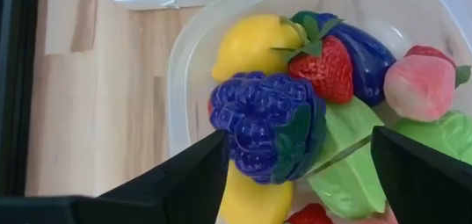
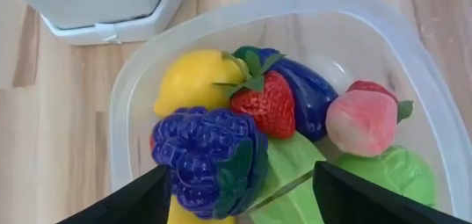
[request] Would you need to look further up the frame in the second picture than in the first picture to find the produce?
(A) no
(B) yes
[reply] (A)
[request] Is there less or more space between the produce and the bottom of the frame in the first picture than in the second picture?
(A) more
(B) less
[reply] (A)
